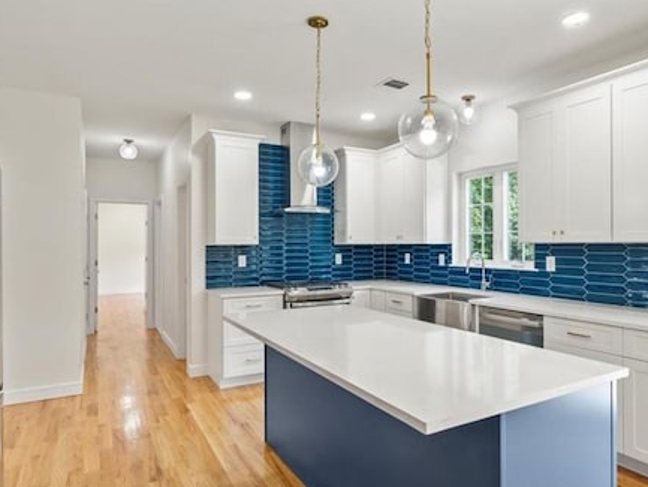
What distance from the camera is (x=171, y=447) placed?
10.4 feet

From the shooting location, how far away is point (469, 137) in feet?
14.7

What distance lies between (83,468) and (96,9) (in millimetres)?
2666

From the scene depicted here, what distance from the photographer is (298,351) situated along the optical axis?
199 cm

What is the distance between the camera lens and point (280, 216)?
17.0 feet

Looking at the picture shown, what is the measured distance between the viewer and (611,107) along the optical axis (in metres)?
2.89

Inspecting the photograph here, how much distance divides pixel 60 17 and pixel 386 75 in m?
2.17

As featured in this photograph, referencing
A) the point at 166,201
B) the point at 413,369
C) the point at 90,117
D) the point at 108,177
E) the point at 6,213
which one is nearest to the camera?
the point at 413,369

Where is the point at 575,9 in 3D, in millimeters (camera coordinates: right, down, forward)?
(1403, -1299, 2550)

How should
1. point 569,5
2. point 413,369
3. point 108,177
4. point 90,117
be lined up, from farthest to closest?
point 108,177, point 90,117, point 569,5, point 413,369

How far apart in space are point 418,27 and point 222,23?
117cm

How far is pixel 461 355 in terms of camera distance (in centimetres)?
186

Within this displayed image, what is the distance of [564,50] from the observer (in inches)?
122

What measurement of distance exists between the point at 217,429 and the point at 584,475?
102 inches

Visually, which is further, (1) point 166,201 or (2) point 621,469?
(1) point 166,201

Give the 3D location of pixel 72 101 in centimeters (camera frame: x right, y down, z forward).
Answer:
(-220, -125, 430)

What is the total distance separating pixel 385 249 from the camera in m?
5.90

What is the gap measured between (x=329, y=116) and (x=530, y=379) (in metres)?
3.82

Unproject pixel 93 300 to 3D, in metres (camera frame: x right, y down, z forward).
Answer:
(-3.51, 0.88, 7.40)

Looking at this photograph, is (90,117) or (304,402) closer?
(304,402)

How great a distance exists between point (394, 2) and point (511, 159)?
2023 mm

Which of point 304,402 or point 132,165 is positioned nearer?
point 304,402

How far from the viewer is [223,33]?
2.96 metres
